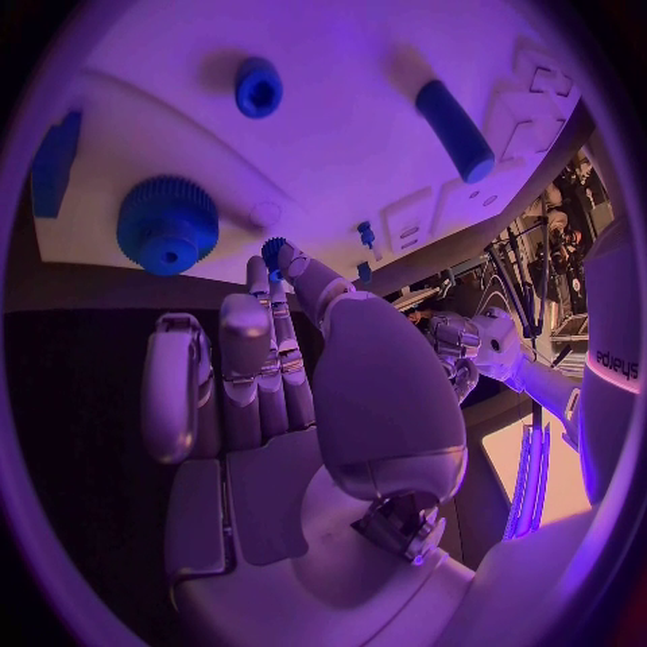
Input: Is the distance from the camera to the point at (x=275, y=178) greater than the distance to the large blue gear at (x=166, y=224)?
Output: yes
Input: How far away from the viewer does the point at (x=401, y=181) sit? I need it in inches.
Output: approx. 4.6 inches
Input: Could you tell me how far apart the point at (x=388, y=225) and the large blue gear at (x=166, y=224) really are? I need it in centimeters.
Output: approx. 18.1 centimeters
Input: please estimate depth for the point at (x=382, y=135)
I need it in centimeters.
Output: approx. 7.6 centimeters
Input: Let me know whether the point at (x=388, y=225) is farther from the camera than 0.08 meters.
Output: yes
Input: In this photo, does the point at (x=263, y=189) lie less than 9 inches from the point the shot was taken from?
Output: yes
